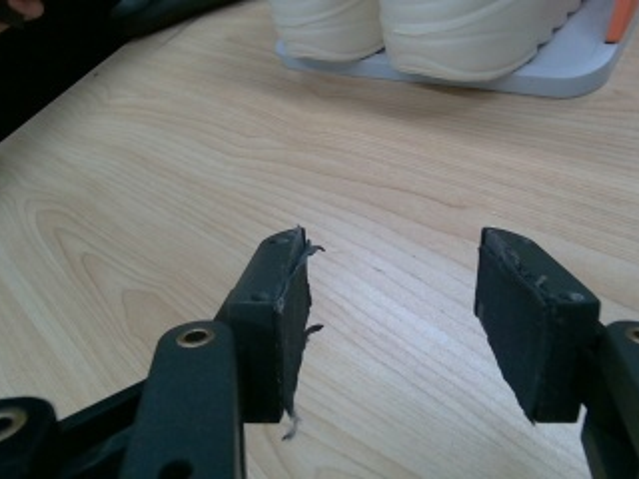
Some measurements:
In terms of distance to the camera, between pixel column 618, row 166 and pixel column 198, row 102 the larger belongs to pixel column 198, row 102.
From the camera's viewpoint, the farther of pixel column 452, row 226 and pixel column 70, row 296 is pixel column 70, row 296.
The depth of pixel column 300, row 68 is 13.2 inches.
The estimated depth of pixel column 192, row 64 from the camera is 16.3 inches.
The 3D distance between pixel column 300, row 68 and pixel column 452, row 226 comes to 7.9 inches.
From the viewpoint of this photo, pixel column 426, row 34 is 8.4 inches away.
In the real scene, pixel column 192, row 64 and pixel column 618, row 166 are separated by 14.3 inches, point to point.
